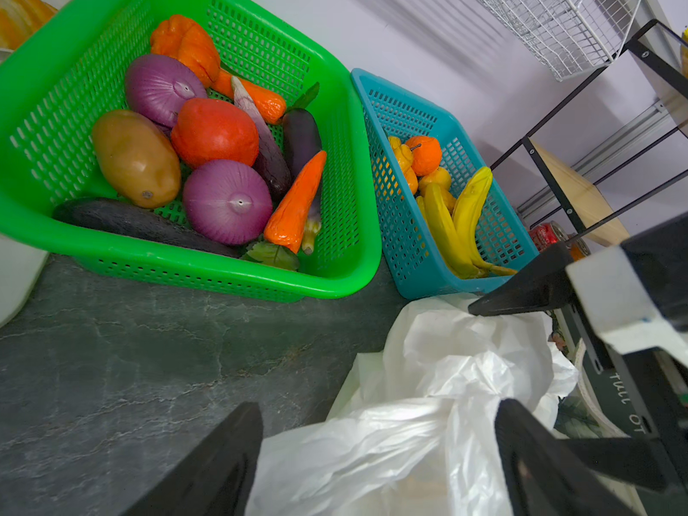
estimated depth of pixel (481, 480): 144 millimetres
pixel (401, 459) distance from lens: 153 millimetres
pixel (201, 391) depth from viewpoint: 241 millimetres
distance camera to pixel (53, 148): 222 millimetres
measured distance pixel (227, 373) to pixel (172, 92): 251 millimetres
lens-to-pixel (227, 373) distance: 255 millimetres
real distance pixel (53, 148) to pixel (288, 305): 206 millimetres
